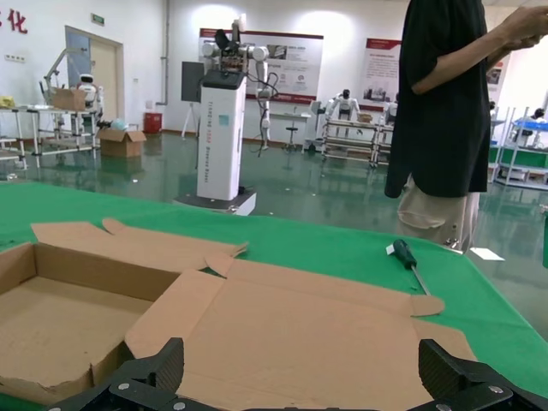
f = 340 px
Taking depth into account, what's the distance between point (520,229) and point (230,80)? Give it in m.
Estimated: 3.468 m.
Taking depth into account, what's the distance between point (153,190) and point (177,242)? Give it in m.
Estimated: 3.341 m.
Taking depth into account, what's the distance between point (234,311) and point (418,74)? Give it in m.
Estimated: 0.963 m.
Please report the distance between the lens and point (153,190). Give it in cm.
375.2 cm, roughly.
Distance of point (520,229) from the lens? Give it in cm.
It's about 366.6 cm away.
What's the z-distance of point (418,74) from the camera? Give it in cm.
Roughly 101.9 cm from the viewpoint.
